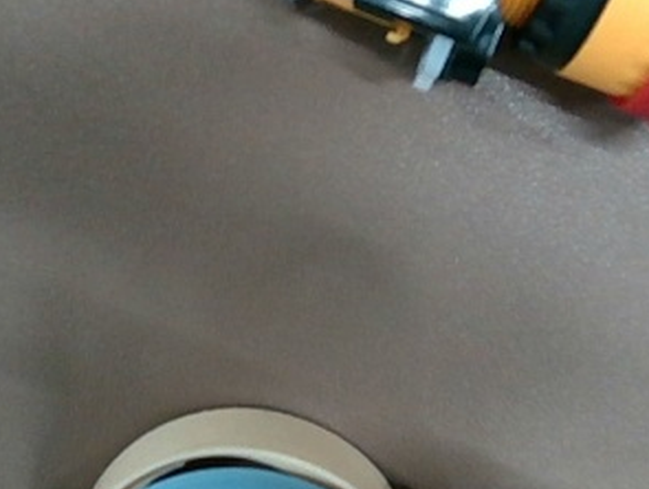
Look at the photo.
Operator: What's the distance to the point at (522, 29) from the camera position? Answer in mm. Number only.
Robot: 113
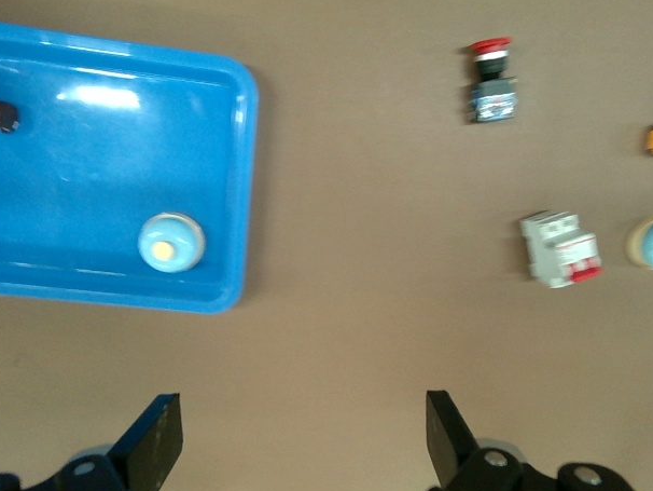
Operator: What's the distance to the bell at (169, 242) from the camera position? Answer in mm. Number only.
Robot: 421
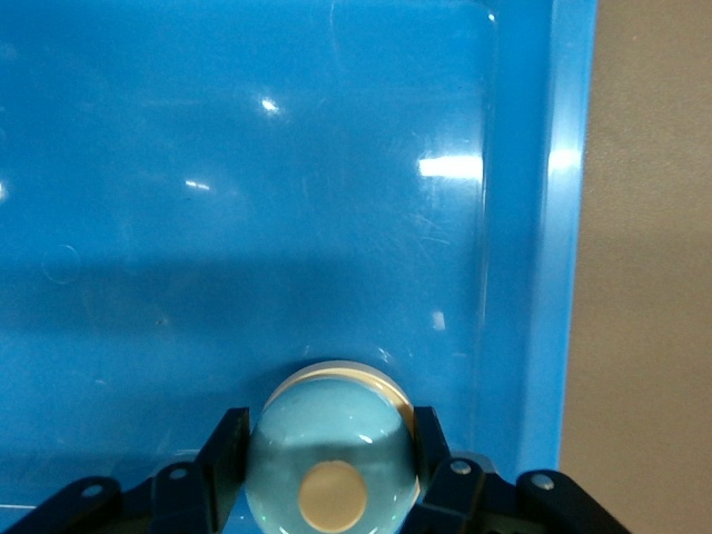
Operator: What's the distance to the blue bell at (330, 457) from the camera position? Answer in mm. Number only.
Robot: 134
